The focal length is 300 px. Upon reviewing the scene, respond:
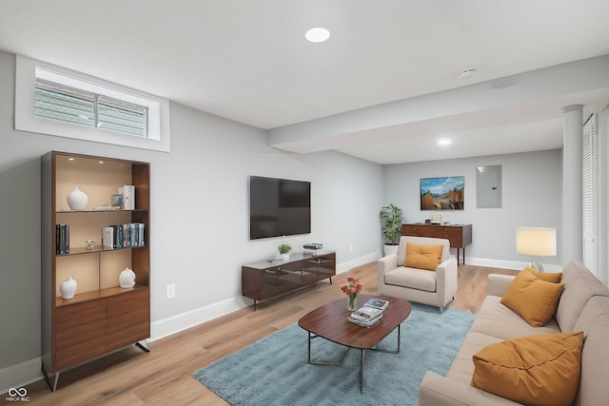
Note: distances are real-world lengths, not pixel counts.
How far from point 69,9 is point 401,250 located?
425 cm

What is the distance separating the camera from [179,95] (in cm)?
299

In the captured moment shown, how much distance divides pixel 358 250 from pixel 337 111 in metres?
3.66

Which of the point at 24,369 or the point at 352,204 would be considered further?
the point at 352,204

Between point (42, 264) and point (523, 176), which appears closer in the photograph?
point (42, 264)

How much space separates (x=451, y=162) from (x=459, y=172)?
0.96 ft

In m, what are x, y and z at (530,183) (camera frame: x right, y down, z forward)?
(4.44, -0.37, 5.86)

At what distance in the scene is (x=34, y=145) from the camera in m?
2.33

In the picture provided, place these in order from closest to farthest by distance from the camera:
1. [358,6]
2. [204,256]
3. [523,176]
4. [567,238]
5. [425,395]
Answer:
[425,395] → [358,6] → [567,238] → [204,256] → [523,176]

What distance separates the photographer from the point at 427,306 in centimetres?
383

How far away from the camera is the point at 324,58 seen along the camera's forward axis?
2268 millimetres

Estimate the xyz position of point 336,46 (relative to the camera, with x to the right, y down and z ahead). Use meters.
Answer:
(0.22, -1.10, 2.09)

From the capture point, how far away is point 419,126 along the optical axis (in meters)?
3.23

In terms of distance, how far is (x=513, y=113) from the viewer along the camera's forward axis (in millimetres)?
2766

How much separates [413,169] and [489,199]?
5.70 ft

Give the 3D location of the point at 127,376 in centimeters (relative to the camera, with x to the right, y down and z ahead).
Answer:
(-140, 137, 236)

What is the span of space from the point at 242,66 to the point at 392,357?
8.94 feet

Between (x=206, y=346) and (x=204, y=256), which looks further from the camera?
(x=204, y=256)

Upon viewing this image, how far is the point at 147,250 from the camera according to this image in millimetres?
2717

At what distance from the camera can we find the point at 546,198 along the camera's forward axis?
225 inches

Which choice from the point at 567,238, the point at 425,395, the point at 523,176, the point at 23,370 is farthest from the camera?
the point at 523,176

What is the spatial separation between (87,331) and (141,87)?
2.14 meters

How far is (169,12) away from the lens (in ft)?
5.67
